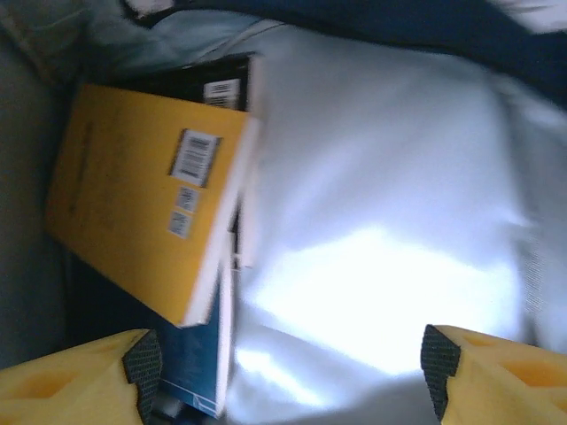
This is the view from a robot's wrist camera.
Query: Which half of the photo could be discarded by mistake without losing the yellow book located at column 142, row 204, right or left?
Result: Right
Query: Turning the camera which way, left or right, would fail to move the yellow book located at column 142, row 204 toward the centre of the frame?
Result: Right
